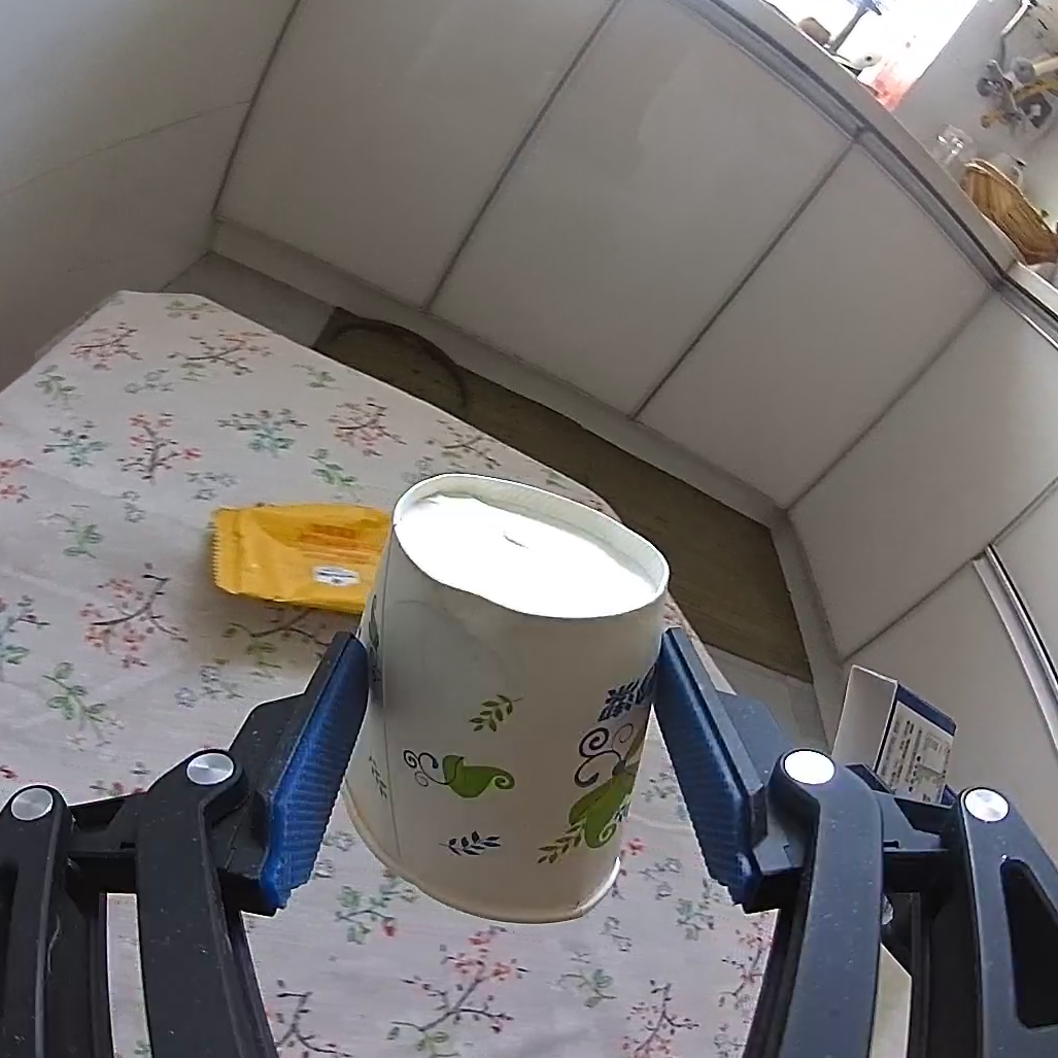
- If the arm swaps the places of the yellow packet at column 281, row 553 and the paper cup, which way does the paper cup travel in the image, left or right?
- Left.
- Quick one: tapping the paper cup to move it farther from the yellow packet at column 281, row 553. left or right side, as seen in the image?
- Left.
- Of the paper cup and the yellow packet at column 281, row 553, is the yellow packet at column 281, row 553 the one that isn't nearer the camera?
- Yes.
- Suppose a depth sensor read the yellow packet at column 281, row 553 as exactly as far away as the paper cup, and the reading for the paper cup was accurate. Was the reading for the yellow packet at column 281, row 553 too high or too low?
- Too low.
